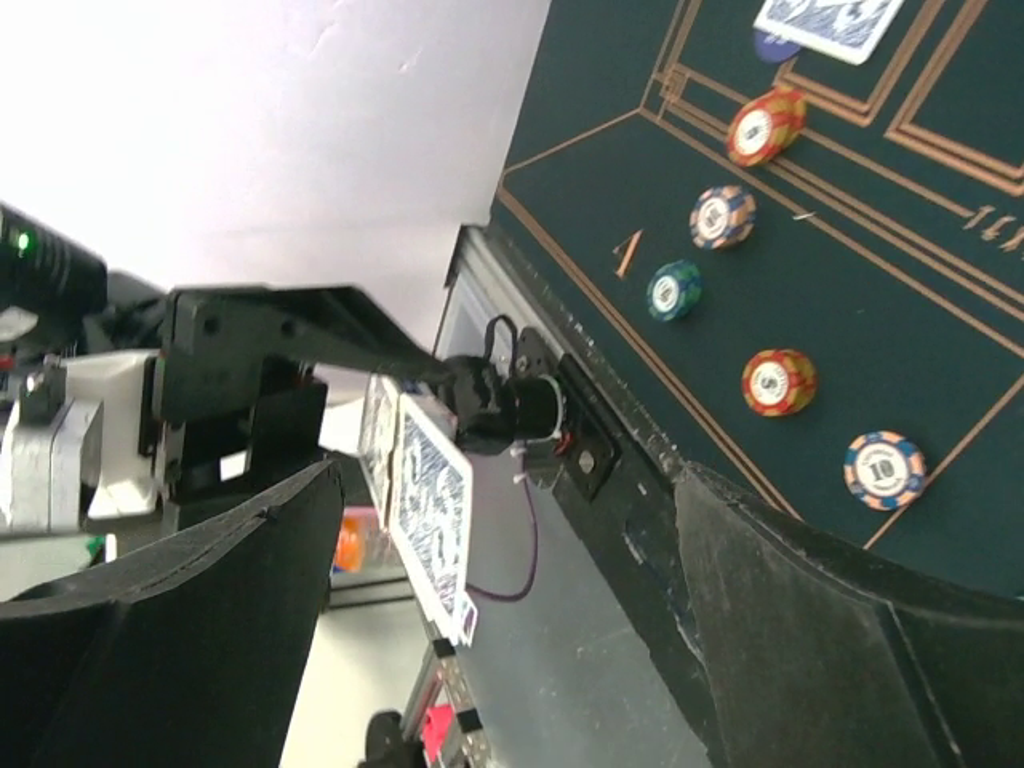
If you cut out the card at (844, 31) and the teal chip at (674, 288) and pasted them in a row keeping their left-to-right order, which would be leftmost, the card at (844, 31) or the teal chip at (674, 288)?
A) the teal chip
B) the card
A) the teal chip
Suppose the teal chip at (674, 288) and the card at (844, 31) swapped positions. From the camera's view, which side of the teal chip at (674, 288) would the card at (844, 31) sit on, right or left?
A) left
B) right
A) left
